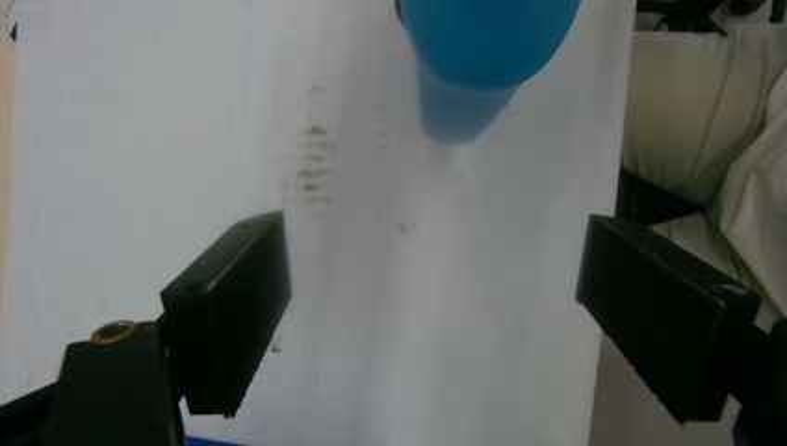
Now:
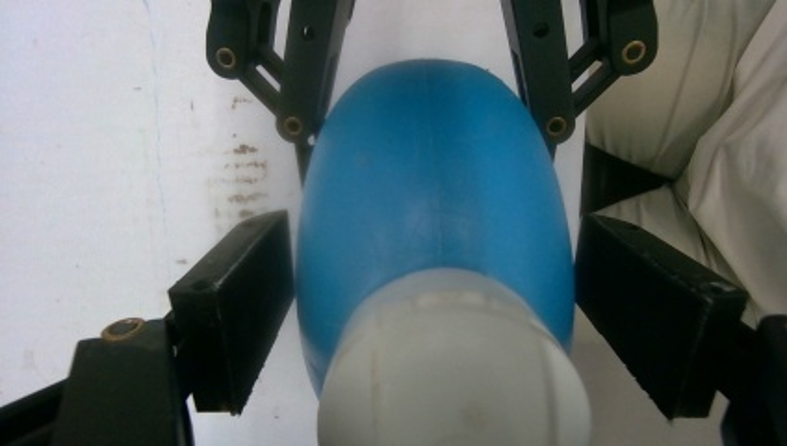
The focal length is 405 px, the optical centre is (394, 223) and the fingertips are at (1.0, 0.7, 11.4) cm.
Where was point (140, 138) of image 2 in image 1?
[227, 116]
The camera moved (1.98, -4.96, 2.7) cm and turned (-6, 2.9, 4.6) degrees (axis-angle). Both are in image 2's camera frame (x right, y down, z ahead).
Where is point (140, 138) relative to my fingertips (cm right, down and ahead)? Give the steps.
In image 1: (227, 116)
Lens distortion: small
With the camera's turn undone = (227, 116) rotated by (6, -2.9, -4.6) degrees = (186, 82)
Shift in y = 82 - 138 = -56 px
Pixels from centre = 82 - 223 = -141 px
Depth = (focal length · move down - pixels from centre · move ahead) / shift = (405 · (-4.96) - (-141) · 2.7) / (-56) = (-2008.8 - (-380.7)) / (-56) = -1628.1 / (-56) = 29.1 cm
Right of the camera ≈ -18.5 cm
Down from the camera ≈ -6.2 cm
From the fingertips = (right, down, depth) - fingertips = (-18.5, -6.2, 29.1) - (1.0, 0.7, 11.4) = (-19.5, -6.9, 17.7) cm
Between the fingers? no
